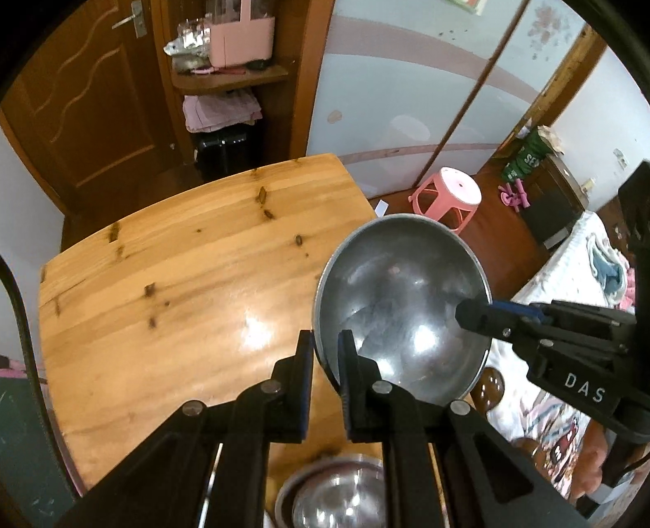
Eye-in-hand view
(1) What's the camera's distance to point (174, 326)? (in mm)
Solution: Point (174, 326) sits about 288 millimetres away.
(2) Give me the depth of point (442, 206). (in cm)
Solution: It's roughly 109.4 centimetres from the lens.
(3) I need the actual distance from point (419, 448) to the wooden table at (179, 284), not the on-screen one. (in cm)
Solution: It's about 34.8 centimetres.
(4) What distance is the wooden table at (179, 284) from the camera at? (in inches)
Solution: It's roughly 12.3 inches from the lens.
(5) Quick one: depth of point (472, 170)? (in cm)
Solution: It's roughly 154.0 centimetres from the lens.
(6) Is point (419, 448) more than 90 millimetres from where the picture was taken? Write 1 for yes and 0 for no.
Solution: 0
